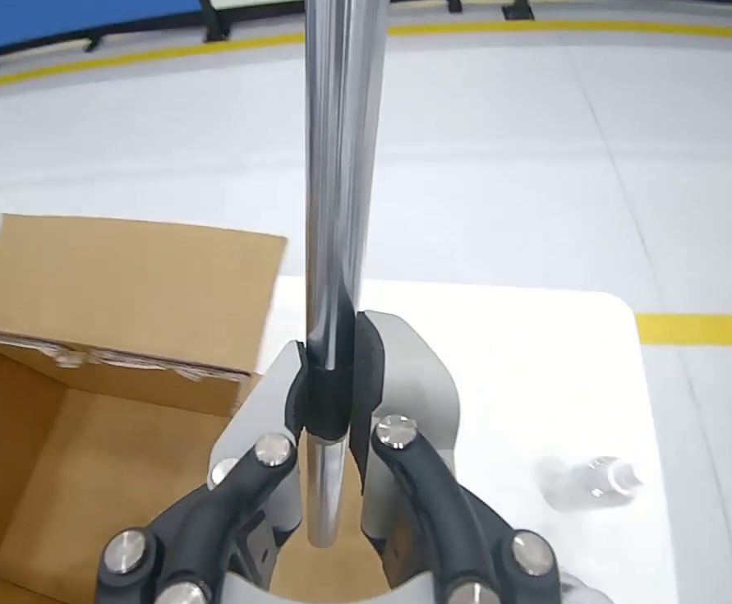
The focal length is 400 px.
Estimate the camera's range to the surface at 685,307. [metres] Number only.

1.14

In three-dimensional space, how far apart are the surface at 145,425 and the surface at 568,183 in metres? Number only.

1.50

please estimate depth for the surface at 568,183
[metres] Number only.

1.44

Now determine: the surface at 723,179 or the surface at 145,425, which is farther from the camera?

surface at 723,179

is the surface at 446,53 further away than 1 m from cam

Yes.

